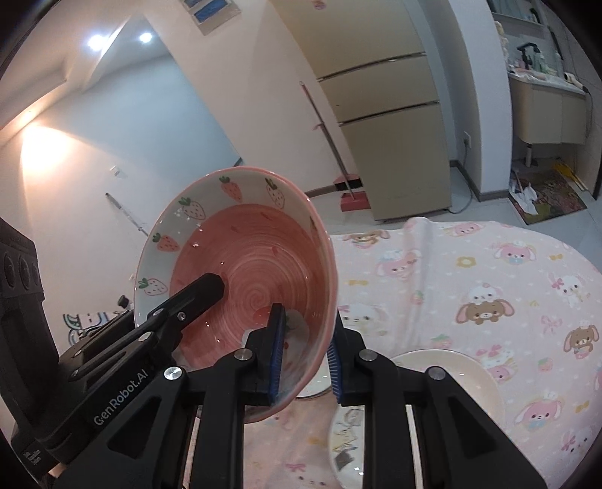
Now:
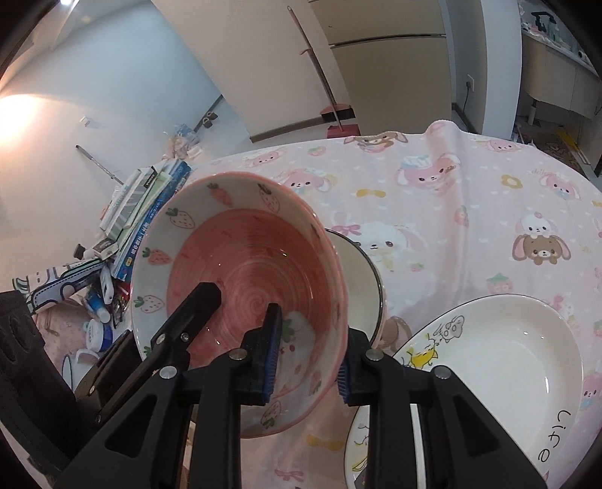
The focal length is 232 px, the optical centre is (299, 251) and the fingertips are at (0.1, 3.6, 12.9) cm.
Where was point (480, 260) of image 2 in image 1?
[428, 326]
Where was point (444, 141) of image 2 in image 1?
[413, 238]
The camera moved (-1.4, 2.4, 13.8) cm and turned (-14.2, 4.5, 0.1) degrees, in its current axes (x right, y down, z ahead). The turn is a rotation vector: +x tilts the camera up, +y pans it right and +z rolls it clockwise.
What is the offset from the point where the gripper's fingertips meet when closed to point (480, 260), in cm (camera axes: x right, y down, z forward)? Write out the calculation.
Same point in image 1: (428, 326)
Lens distortion: too large to triangulate
Depth ≈ 17.2 cm
Right of the camera ≈ 17.4 cm
Down from the camera ≈ 0.9 cm
Offset = (right, down, depth) − fingertips = (17.4, 0.9, 17.2) − (0.1, 3.6, 12.9) = (17.3, -2.7, 4.3) cm
If I closed now, would that point be between the fingertips? no
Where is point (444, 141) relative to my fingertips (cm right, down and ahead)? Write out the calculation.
Same point in image 1: (413, 238)
Lens distortion: too large to triangulate
Depth ≈ 22.7 cm
Right of the camera ≈ 18.3 cm
Down from the camera ≈ -13.8 cm
Offset = (right, down, depth) − fingertips = (18.3, -13.8, 22.7) − (0.1, 3.6, 12.9) = (18.2, -17.4, 9.8) cm
If I closed now, would that point be between the fingertips? no
